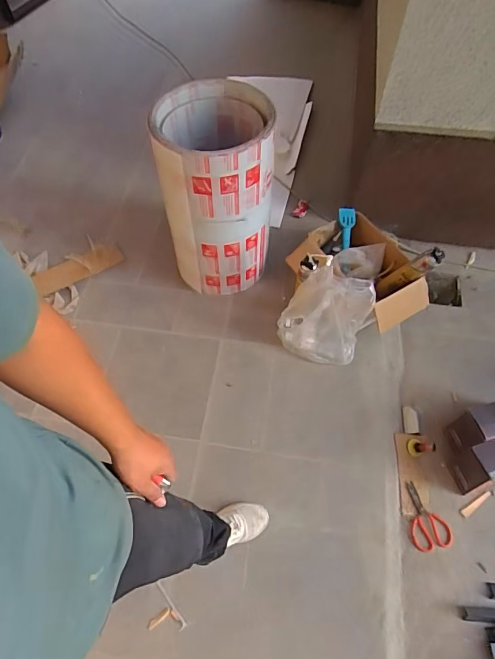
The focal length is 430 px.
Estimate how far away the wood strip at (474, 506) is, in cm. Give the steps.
Edge pixels: (460, 516), (492, 491)
Actual size ≈ 12.5 cm
Apparent size = √((492 − 460)² + (516 − 491)²) = 41 px
Depth = focal length × actual size / apparent size = 430 × 12.5 / 41 = 131.1 cm
